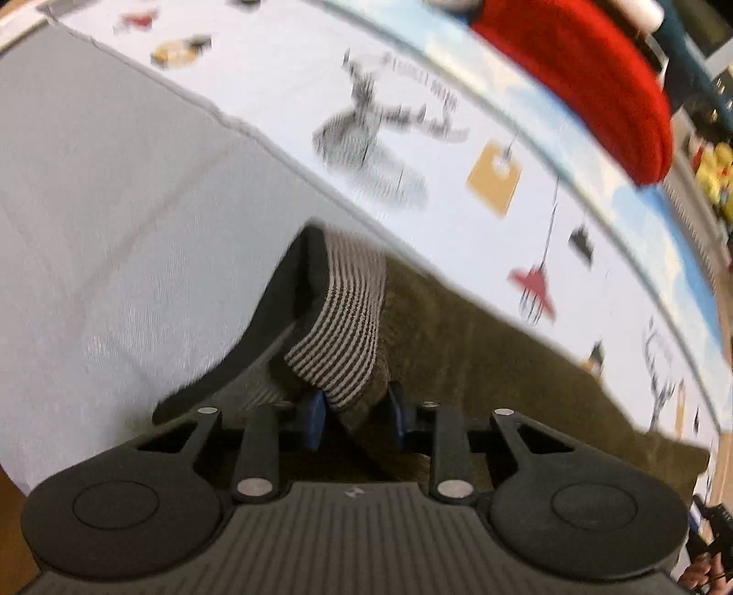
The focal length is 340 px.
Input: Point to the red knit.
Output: (595, 78)
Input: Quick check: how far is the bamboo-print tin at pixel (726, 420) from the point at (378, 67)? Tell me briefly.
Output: No bamboo-print tin in view, so I can't say.
